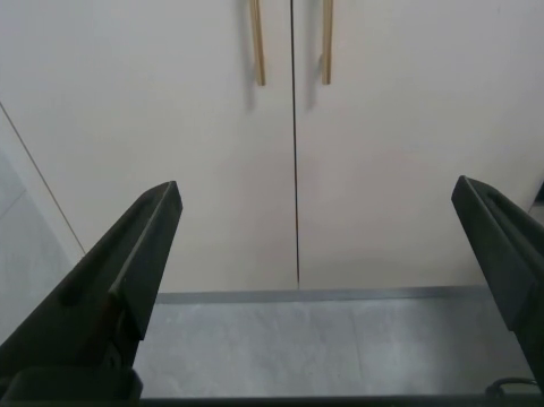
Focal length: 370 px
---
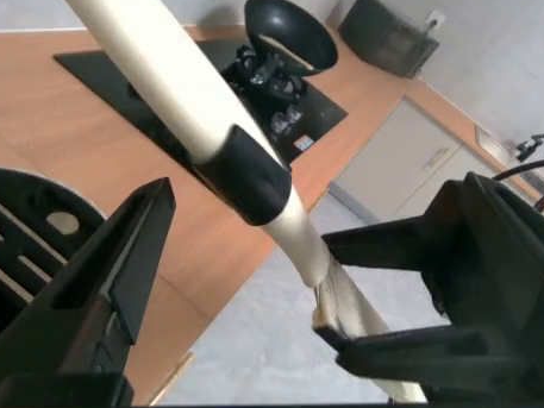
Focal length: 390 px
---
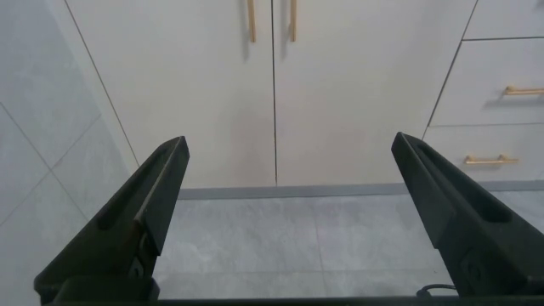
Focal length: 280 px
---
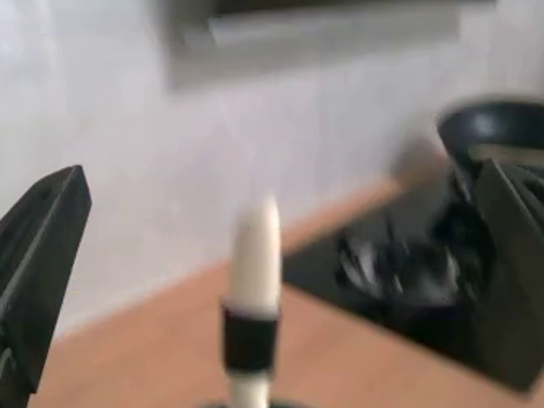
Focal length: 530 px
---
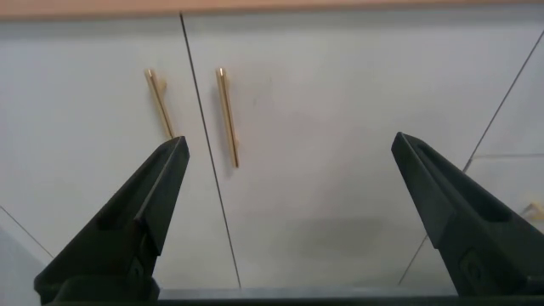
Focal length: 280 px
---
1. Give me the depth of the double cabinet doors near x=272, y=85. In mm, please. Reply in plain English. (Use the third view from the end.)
The estimated depth of the double cabinet doors near x=272, y=85 from the camera is 636 mm.
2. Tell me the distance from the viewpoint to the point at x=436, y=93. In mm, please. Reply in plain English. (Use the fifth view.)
Seen from the camera, the point at x=436, y=93 lies at a depth of 324 mm.
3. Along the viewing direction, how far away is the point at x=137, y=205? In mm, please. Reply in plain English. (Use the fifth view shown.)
Seen from the camera, the point at x=137, y=205 lies at a depth of 87 mm.
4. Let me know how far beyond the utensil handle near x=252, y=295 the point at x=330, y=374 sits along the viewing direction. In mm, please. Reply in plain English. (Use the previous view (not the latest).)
Compared with the utensil handle near x=252, y=295, the point at x=330, y=374 is farther from the lens by 380 mm.
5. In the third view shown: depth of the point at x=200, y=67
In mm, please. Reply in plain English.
The image puts the point at x=200, y=67 at a depth of 600 mm.
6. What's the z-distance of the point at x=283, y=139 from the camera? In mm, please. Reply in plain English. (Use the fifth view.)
The point at x=283, y=139 sits 366 mm from the camera.
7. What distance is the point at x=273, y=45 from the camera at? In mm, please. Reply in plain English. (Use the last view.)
The z-distance from the camera to the point at x=273, y=45 is 279 mm.
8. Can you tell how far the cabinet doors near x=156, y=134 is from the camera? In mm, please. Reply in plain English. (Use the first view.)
The distance between the lens and the cabinet doors near x=156, y=134 is 520 mm.
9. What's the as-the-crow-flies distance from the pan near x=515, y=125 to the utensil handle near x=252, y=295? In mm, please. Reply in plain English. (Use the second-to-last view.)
Between the pan near x=515, y=125 and the utensil handle near x=252, y=295, the distance is 1035 mm.
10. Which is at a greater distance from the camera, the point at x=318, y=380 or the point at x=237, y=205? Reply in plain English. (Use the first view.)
Of the point at x=318, y=380 and the point at x=237, y=205, the more distant from the viewpoint is the point at x=318, y=380.
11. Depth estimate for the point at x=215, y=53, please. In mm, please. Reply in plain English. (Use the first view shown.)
The point at x=215, y=53 appears at a camera distance of 445 mm.
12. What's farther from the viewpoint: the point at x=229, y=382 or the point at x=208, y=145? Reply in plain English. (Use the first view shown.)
Looking at the point at x=229, y=382 and the point at x=208, y=145, the one further back is the point at x=229, y=382.
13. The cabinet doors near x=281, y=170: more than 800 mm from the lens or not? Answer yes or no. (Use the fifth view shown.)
No
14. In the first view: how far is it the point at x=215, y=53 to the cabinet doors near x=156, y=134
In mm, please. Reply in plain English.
In the real scene, the point at x=215, y=53 and the cabinet doors near x=156, y=134 are separated by 146 mm, point to point.
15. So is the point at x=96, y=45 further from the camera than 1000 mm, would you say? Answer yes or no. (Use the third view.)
No
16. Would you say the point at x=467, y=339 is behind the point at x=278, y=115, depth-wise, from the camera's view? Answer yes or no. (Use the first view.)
Yes
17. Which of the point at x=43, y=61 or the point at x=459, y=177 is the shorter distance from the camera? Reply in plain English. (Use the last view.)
Measured from the camera, the closer of the point at x=43, y=61 and the point at x=459, y=177 is the point at x=459, y=177.
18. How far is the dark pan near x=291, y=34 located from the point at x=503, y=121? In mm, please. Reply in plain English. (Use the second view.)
The distance from the dark pan near x=291, y=34 to the point at x=503, y=121 is 1266 mm.
